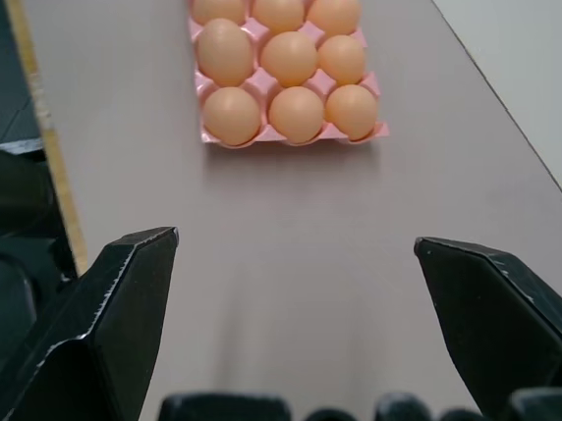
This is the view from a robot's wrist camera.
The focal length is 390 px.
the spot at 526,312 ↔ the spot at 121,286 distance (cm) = 6.8
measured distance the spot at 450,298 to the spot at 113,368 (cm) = 7.2
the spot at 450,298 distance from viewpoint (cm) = 8.9
